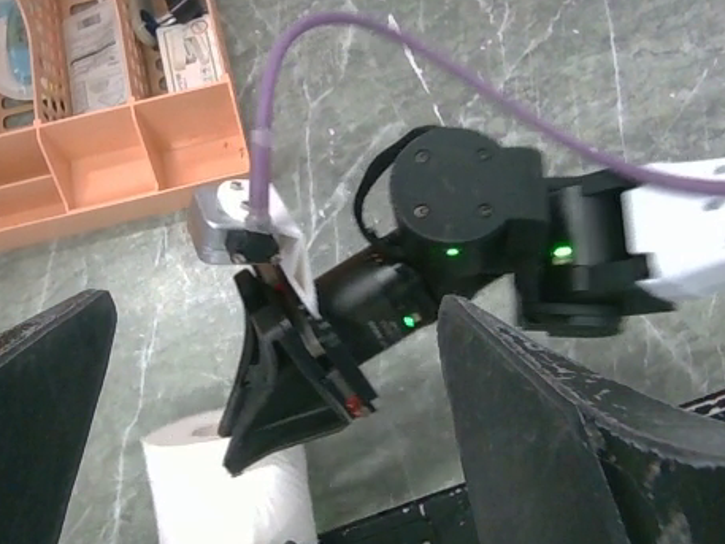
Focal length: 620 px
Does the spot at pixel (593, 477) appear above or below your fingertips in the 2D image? Below.
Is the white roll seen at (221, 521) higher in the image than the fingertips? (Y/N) N.
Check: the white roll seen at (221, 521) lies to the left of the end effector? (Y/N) Y.
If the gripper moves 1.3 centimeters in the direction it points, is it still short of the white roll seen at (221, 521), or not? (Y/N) Y.
